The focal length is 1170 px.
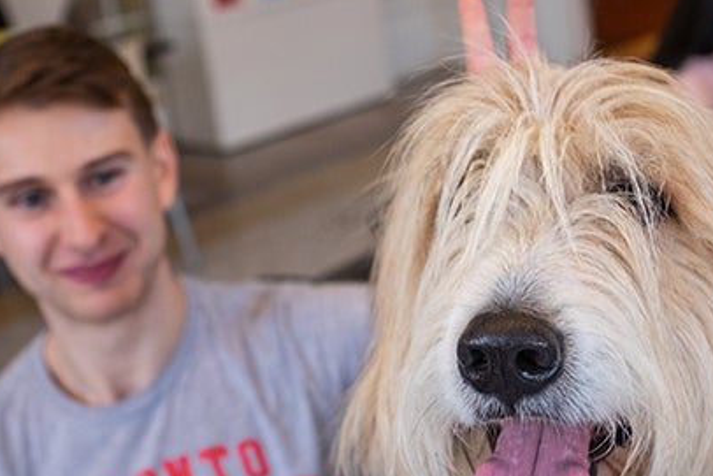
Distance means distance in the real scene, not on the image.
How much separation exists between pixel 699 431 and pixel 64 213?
780mm

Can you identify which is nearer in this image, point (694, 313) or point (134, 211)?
point (694, 313)

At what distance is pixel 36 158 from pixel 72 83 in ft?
0.33

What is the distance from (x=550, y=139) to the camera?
3.48 ft

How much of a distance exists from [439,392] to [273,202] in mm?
4907

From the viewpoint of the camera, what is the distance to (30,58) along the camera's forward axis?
4.64ft

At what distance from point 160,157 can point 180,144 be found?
19.5 ft

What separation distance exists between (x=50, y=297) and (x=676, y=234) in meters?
0.76

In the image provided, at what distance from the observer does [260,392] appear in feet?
4.67

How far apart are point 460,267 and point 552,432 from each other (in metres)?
0.17

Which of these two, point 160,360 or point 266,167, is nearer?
point 160,360

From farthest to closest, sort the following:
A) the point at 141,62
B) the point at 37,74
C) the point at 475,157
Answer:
the point at 141,62
the point at 37,74
the point at 475,157

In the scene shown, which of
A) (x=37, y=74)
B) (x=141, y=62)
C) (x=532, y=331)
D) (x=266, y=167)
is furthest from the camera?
(x=266, y=167)

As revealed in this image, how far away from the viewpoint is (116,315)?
140 cm

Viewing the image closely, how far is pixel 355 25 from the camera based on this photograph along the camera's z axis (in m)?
7.65

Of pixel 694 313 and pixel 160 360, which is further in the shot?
pixel 160 360

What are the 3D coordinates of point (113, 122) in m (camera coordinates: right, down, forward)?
(-0.29, -0.14, 1.43)

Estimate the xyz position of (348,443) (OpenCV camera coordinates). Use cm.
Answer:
(-1, 21, 120)

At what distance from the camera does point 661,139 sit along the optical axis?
3.39ft

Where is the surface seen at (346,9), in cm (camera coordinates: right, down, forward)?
(-6, -145, 758)

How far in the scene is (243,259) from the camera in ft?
16.5

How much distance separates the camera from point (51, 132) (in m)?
1.39

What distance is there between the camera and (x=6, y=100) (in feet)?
4.57
